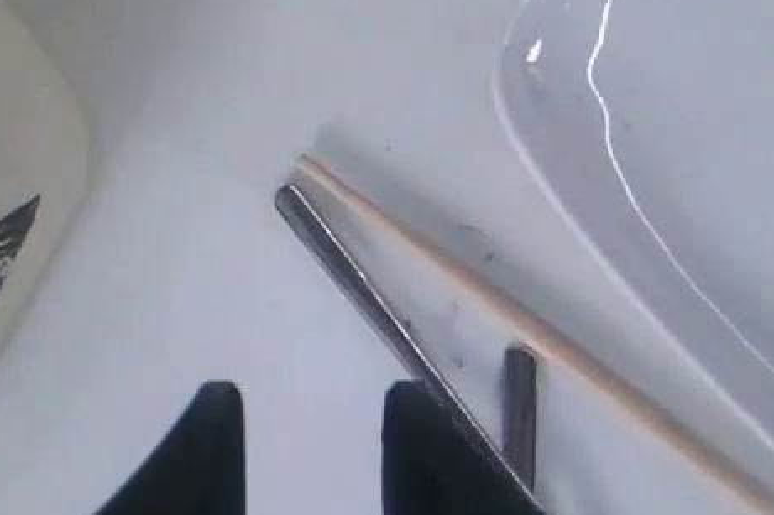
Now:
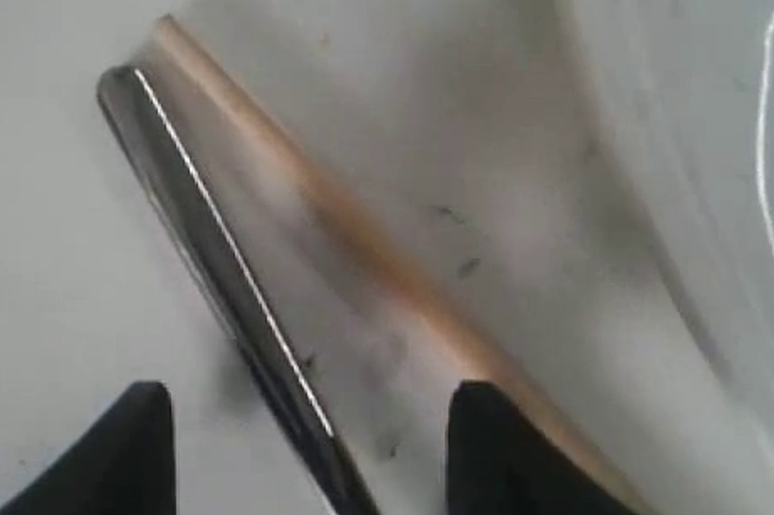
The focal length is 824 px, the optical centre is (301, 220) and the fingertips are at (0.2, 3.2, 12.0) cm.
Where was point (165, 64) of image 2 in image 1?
[306, 180]
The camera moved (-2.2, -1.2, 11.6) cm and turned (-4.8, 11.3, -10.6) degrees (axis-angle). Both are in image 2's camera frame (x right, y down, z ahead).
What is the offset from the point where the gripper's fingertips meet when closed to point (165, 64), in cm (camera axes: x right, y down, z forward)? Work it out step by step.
Match in image 1: (306, 180)
Lens distortion: small
Corrected for the turn = (306, 180) rotated by (4.8, -11.3, 10.6) degrees = (156, 96)
Shift in y = 96 - 64 = 32 px
Pixels from centre = 96 - 220 = -124 px
Depth = (focal length * move down - pixels from centre * move ahead) / shift = (824 * (-1.2) - (-124) * 11.6) / 32 = (-988.8 - (-1438.4)) / 32 = 449.6 / 32 = 14.1 cm
Right of the camera = (x - centre x) * depth / focal length = (165 - 301) * 14.1 / 824 = -2.3 cm
Down from the camera = (y - centre y) * depth / focal length = (64 - 220) * 14.1 / 824 = -2.7 cm
Offset = (right, down, depth) - fingertips = (-2.3, -2.7, 14.1) - (0.2, 3.2, 12.0) = (-2.5, -5.9, 2.1) cm
Between the fingers? no
